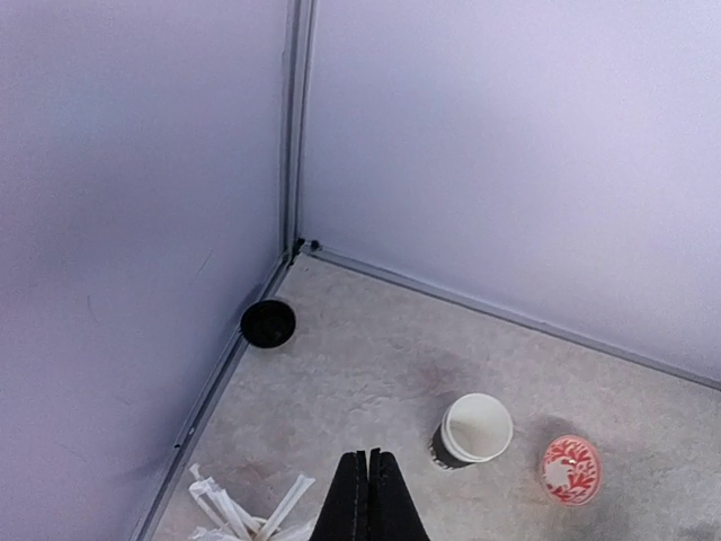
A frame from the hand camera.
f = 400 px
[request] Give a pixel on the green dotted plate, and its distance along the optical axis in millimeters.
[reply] no green dotted plate visible
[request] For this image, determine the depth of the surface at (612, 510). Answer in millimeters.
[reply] 491 mm
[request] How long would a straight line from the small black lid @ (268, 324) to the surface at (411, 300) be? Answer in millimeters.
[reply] 258 mm
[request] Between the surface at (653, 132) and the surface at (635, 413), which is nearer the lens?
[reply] the surface at (653, 132)
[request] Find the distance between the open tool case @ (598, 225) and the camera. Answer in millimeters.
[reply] not found
